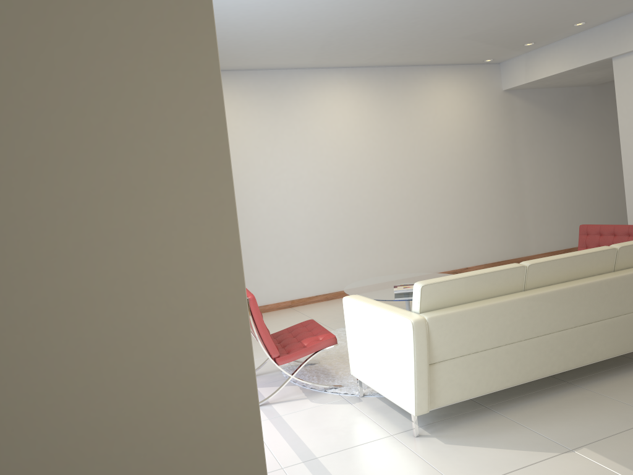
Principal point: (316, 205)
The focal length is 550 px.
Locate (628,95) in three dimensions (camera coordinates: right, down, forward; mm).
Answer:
(3841, -1347, 6727)

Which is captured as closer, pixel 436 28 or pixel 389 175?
pixel 436 28

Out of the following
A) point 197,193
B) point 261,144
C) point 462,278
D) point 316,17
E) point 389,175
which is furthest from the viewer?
point 389,175

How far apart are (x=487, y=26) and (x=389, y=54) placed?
1.35 meters

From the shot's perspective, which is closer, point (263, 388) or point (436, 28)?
point (263, 388)

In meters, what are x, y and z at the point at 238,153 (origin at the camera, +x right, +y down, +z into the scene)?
(-1.02, -0.68, 7.11)

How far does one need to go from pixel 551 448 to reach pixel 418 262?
5.13 m

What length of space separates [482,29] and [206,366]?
6238 mm

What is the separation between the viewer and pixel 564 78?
8.09 m

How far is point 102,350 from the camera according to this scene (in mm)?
1076

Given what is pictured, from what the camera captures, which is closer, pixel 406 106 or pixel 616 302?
pixel 616 302

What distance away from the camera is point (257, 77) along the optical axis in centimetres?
721

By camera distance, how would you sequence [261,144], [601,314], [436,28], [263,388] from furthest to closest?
[261,144] > [436,28] > [263,388] > [601,314]

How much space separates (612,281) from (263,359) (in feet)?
10.0

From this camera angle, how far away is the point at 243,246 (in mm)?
7117

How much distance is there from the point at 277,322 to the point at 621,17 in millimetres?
5543

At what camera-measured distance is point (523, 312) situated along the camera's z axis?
3381 millimetres

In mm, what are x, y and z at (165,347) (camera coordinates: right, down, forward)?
(-308, 291, 1120)

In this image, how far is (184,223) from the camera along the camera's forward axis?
1.14 metres

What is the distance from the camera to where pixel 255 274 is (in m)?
7.17

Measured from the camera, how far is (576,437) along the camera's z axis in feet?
9.98

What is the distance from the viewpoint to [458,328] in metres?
3.21

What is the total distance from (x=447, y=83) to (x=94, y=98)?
7.77 metres
